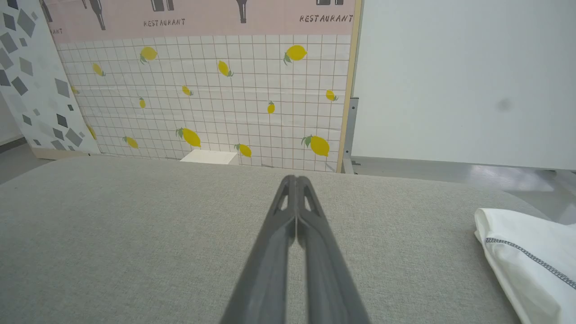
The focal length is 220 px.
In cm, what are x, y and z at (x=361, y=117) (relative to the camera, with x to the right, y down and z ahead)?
(34.5, -20.6, 103.5)

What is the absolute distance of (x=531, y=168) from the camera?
1.010m

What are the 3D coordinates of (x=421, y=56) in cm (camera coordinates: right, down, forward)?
(53.7, -42.4, 87.7)

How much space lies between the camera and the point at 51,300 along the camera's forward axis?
0.700 feet

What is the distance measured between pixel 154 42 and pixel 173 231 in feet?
2.886

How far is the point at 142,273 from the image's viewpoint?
0.243m

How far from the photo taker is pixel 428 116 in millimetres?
979

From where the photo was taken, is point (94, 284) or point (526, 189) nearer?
point (94, 284)

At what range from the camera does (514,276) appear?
21.0 centimetres

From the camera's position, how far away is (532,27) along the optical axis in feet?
2.508

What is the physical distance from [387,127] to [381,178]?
0.695 metres

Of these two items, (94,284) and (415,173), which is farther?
(415,173)

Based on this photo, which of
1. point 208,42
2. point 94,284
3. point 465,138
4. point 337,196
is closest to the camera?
point 94,284

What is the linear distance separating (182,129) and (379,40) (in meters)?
0.930

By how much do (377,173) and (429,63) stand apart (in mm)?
534

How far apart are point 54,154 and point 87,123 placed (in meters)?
0.420

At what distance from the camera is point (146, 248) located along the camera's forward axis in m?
0.272

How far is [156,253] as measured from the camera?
266mm

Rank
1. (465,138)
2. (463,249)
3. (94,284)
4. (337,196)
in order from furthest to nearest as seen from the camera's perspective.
(465,138)
(337,196)
(463,249)
(94,284)

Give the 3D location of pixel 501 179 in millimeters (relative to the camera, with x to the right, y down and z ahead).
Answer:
(1051, 90, 1055)

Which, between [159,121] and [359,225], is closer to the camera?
[359,225]

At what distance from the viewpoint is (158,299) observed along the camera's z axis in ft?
0.715

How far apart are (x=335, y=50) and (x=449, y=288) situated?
754 millimetres
